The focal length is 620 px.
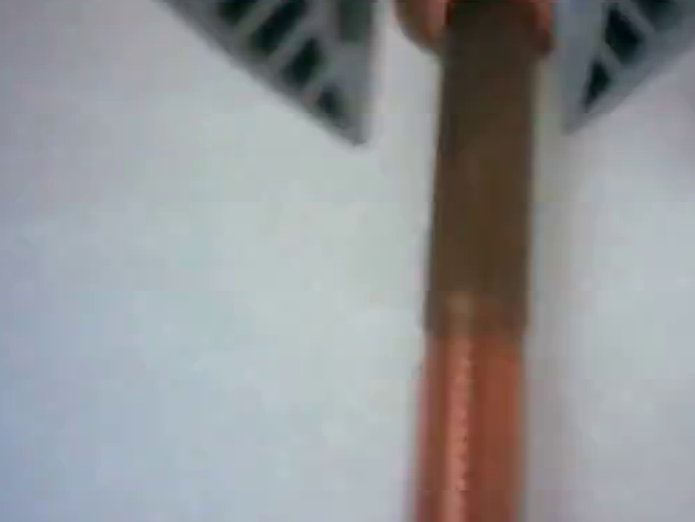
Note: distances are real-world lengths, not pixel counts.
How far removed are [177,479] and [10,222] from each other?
95 mm

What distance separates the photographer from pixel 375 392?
0.191 m

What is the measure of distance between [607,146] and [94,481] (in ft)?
0.588

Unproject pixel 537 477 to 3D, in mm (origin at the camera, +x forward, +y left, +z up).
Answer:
(211, -63, -72)

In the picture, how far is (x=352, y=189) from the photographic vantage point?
0.161 meters

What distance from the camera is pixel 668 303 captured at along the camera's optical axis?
0.605 feet

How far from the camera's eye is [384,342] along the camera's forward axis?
18.3 cm

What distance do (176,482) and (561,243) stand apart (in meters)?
0.138

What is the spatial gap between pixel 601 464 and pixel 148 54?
187 millimetres

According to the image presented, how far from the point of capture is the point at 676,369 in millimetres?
195

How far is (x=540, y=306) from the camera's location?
18.2 cm

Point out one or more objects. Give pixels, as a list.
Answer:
- bolt [476, 261]

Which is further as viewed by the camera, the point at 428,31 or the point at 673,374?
the point at 673,374

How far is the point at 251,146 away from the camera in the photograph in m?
0.154

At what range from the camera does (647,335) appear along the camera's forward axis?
18.9cm

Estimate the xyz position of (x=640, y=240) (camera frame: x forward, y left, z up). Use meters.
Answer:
(0.174, -0.081, 0.006)
